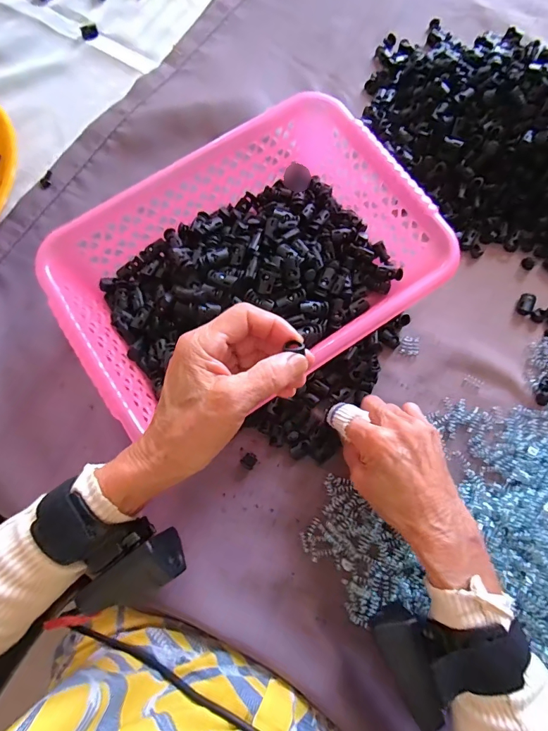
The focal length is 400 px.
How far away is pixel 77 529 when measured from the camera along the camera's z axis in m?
0.230

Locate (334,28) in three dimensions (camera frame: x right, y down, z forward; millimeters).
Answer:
(73, -410, 491)

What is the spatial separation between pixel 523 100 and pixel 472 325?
0.218 metres

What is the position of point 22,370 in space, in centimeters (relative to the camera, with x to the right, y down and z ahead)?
(-24.2, 0.4, 38.9)

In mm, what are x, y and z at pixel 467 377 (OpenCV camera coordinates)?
(186, 12, 387)

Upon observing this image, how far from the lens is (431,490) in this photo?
286 millimetres

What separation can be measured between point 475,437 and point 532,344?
11.1 centimetres

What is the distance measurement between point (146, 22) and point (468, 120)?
15.61 inches

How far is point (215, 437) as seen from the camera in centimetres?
23.2

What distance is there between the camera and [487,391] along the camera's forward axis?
0.382m

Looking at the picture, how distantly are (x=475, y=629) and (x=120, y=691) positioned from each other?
0.236 meters

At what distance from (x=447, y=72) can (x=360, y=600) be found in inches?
20.38

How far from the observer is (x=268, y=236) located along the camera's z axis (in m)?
0.368

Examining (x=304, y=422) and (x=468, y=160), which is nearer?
(x=304, y=422)

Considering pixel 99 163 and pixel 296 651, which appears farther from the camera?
pixel 99 163

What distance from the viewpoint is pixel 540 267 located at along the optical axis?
413 mm

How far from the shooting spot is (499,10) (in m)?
0.483

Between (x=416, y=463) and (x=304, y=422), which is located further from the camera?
(x=304, y=422)

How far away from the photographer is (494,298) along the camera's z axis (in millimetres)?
410

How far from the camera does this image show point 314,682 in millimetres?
310

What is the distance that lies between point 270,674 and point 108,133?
0.536 m

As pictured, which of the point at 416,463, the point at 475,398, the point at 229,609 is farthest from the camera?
the point at 475,398

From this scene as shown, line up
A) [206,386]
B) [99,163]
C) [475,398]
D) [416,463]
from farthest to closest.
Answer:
[99,163], [475,398], [416,463], [206,386]
